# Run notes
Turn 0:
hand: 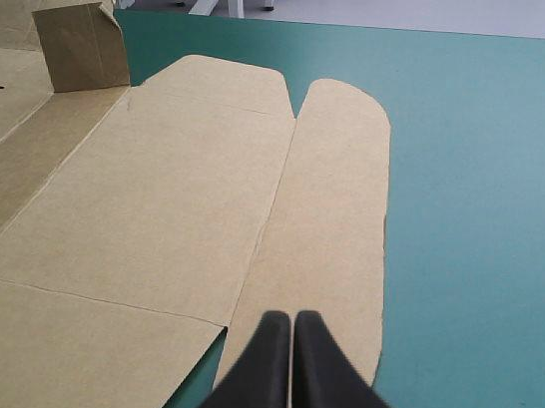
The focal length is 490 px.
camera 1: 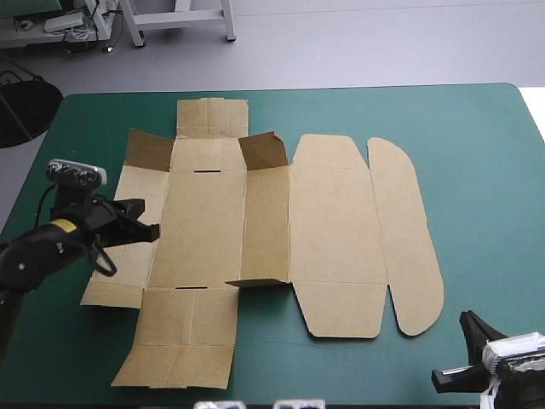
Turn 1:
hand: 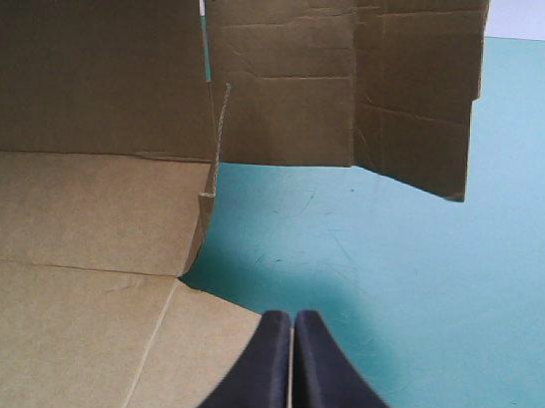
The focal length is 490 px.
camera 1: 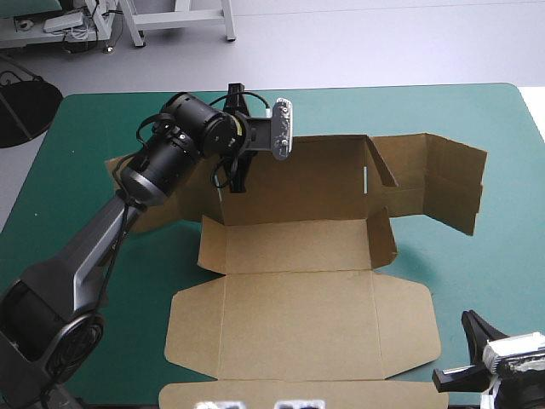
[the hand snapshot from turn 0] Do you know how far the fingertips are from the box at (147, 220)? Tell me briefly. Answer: Distance from the fingertips to the box at (147, 220): 0.297 meters.
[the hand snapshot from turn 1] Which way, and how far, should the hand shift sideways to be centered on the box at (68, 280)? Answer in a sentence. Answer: Compared with the fingertips, the box at (68, 280) sits off to the side by 0.151 meters to the left.
